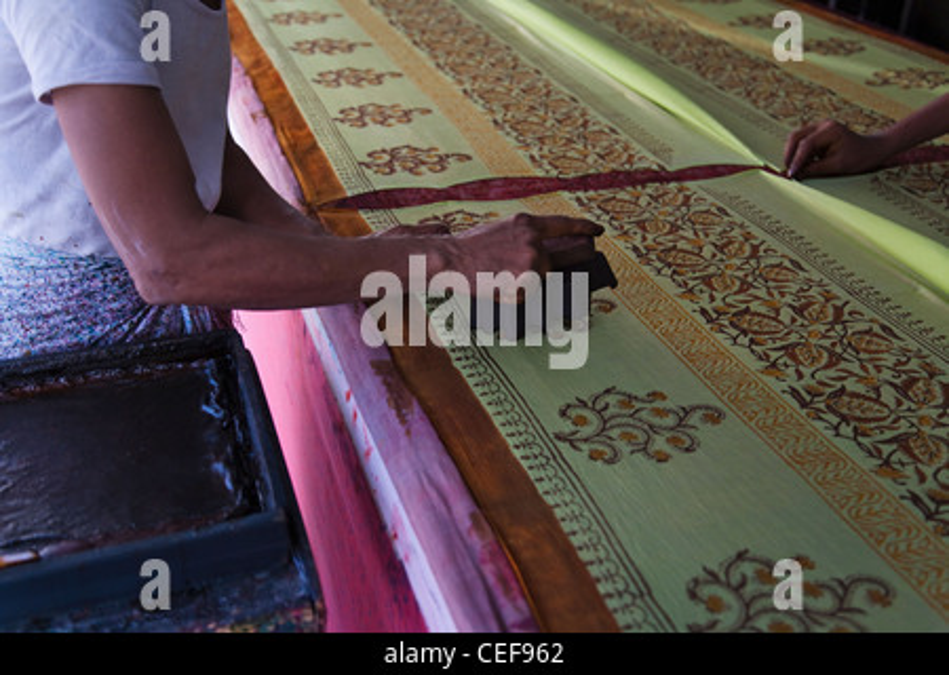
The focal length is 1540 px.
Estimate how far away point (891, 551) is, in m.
1.118
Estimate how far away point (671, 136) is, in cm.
187.1
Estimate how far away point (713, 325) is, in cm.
139.3
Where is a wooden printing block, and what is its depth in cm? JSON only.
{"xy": [572, 273], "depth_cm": 133.6}
